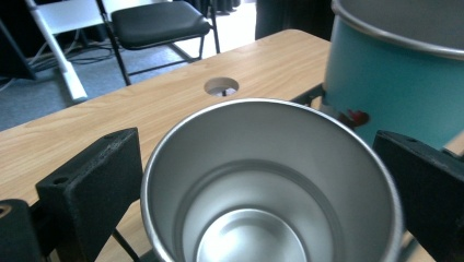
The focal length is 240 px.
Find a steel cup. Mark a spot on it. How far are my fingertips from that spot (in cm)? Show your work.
Where the fingertips would meet: at (253, 144), depth: about 11.2 cm
Steel cup: at (268, 180), depth: about 10.1 cm
Forward = object depth - fingertip depth = 10.1 - 11.2 = -1.1 cm
Right of the fingertips: about 0.5 cm
Down from the fingertips: about 1.5 cm
Total distance = sqrt(forward^2 + right^2 + down^2) = sqrt((-1.1)^2 + 0.5^2 + 1.5^2) = 1.9 cm
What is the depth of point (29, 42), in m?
1.452
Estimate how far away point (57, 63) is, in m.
1.537
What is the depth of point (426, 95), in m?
0.087
